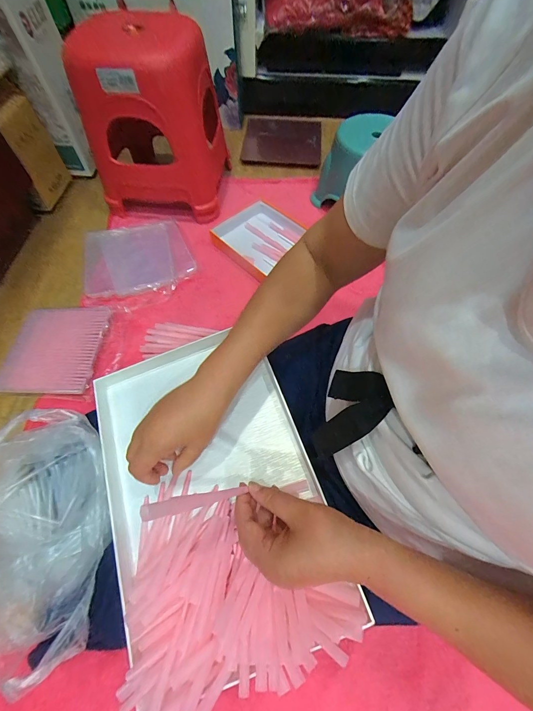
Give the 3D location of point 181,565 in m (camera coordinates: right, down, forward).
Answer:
(-0.097, 0.238, 0.338)

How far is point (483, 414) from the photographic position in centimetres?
17.4

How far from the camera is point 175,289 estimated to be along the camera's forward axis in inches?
28.17

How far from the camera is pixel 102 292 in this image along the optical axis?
69.1 cm

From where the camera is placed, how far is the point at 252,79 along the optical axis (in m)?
1.028

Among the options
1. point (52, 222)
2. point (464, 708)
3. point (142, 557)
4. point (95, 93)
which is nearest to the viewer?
point (142, 557)

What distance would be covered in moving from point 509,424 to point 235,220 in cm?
79.9

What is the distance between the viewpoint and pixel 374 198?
0.271 metres

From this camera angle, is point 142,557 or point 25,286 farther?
point 25,286

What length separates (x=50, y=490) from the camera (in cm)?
43.9

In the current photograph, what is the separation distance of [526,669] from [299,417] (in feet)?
0.916

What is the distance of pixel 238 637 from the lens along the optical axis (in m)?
0.285

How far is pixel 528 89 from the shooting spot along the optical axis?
155mm

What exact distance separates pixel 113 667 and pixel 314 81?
5.188 ft

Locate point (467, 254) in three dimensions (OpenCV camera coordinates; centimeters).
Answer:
(12.3, -6.1, 18.3)

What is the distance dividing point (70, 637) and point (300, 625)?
10.13 inches

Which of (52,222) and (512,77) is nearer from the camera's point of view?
(512,77)

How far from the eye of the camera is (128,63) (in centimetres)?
56.7

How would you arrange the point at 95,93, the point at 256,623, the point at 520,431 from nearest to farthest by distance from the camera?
1. the point at 520,431
2. the point at 256,623
3. the point at 95,93

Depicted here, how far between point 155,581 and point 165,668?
0.239ft

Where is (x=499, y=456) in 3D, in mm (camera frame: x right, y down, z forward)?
(131, 57, 168)

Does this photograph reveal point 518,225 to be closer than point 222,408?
Yes

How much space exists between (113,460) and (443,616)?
39.8cm
